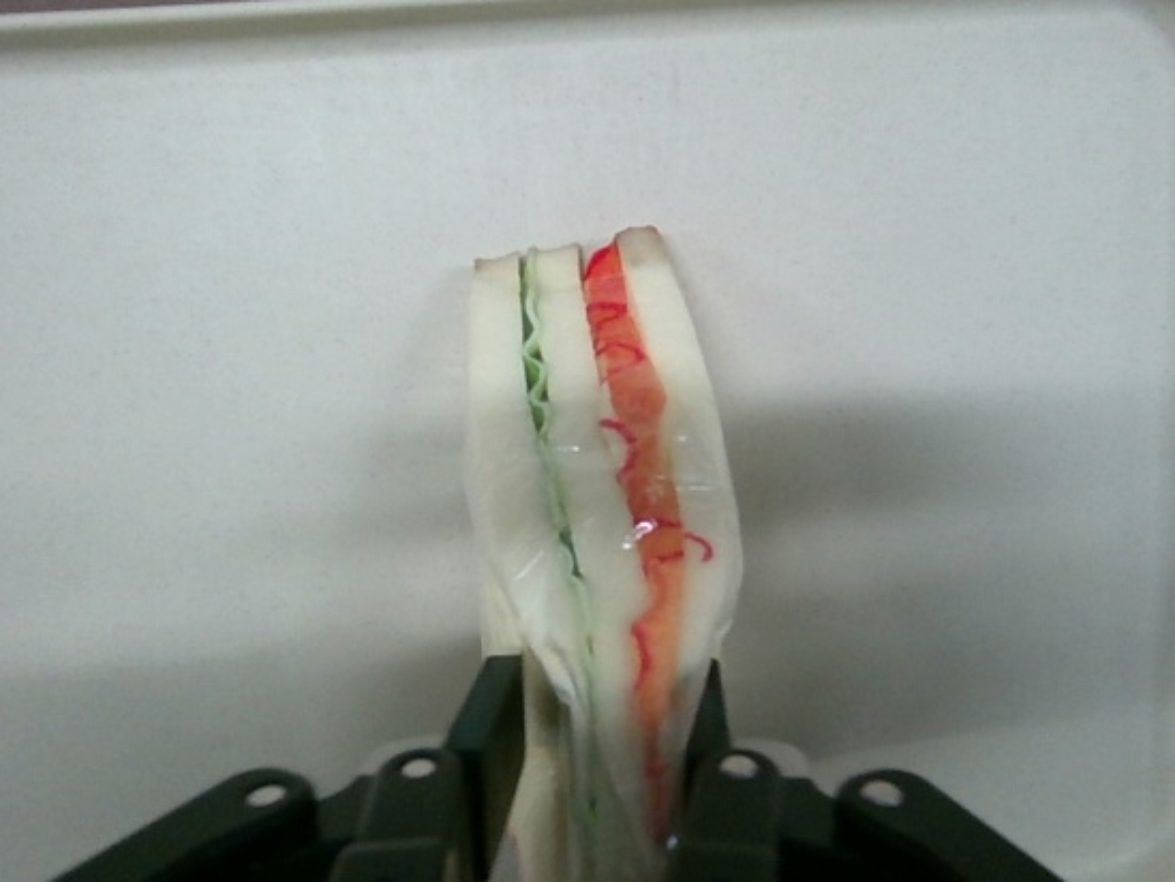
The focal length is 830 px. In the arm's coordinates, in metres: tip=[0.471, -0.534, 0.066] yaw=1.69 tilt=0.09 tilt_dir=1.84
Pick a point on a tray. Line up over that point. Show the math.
Tray: at (236, 234)
Spot straight below the gripper: (605, 700)
Error right in the picture ≈ -0.085 m
Error up in the picture ≈ 0.096 m
Picture right, in the arm's axes = (cos(yaw), sin(yaw)) = (cos(1.69), sin(1.69)) = (-0.119, 0.993)
Picture up, in the arm's axes = (-sin(yaw), cos(yaw)) = (-0.993, -0.119)
Move = error right × picture right + error up × picture up = -0.085 × (-0.119, 0.993) + 0.096 × (-0.993, -0.119) = (-0.085, -0.096) m
Goal = tip + move = (0.471, -0.534) + (-0.085, -0.096) = (0.386, -0.630) m
Distance to move = √((-0.085)² + (-0.096)²) = 0.128 m
Lined up already (within 0.02 m)? 0.128 ≥ 0.02, so no
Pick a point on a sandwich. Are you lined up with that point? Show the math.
Sandwich: at (596, 489)
Spot straight below the gripper: (605, 700)
Error right in the picture ≈ -0.001 m
Error up in the picture ≈ 0.042 m
Picture right, in the arm's axes = (cos(yaw), sin(yaw)) = (cos(1.69), sin(1.69)) = (-0.119, 0.993)
Picture up, in the arm's axes = (-sin(yaw), cos(yaw)) = (-0.993, -0.119)
Move = error right × picture right + error up × picture up = -0.001 × (-0.119, 0.993) + 0.042 × (-0.993, -0.119) = (-0.042, -0.006) m
Goal = tip + move = (0.471, -0.534) + (-0.042, -0.006) = (0.429, -0.540) m
Distance to move = √((-0.042)² + (-0.006)²) = 0.042 m
Lined up (within 0.02 m)? 0.042 ≥ 0.02, so no
